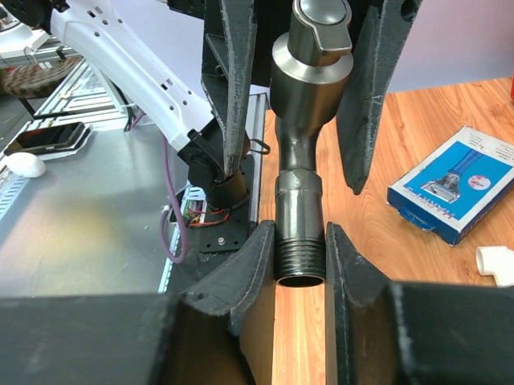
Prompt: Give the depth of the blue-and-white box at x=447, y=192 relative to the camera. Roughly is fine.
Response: Roughly 47 cm from the viewpoint.

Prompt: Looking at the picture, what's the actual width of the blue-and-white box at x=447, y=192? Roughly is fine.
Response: I'd say 12 cm.

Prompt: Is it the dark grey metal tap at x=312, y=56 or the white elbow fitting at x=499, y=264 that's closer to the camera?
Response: The dark grey metal tap is in front.

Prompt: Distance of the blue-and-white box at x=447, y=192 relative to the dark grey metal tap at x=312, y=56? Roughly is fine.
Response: About 42 cm.

